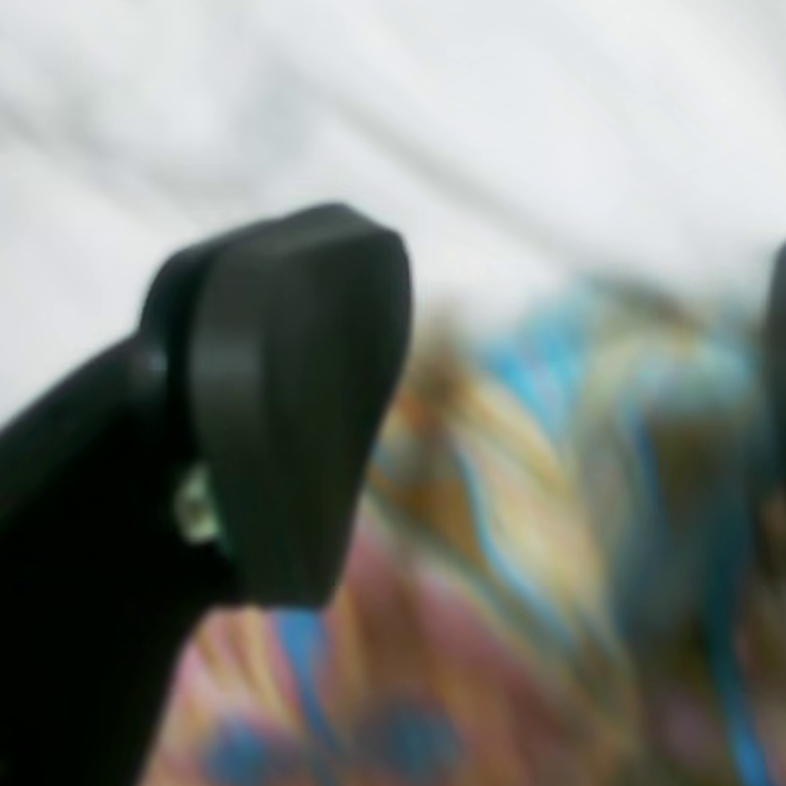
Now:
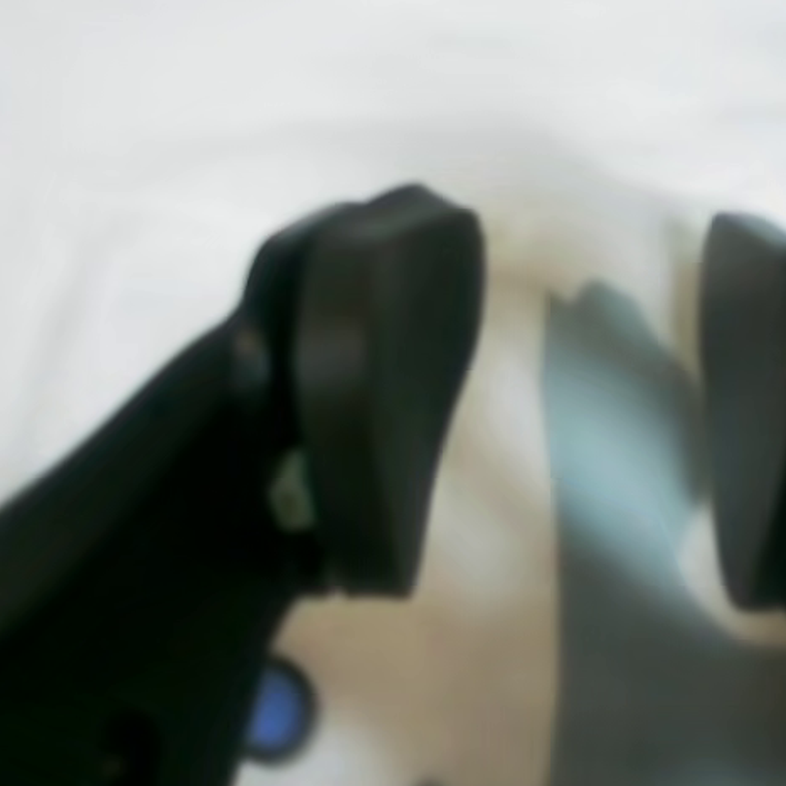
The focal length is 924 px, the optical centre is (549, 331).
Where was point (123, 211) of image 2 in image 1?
out of view
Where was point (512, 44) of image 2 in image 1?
out of view
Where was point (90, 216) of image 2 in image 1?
out of view
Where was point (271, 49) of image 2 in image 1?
out of view
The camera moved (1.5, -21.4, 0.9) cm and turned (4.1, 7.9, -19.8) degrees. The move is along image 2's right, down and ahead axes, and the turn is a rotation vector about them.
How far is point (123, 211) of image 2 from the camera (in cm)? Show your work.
Same point in image 1: out of view, so can't triangulate
Depth ≈ 19.6 cm
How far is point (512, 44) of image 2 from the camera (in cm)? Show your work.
Same point in image 1: out of view, so can't triangulate
Depth ≈ 18.3 cm
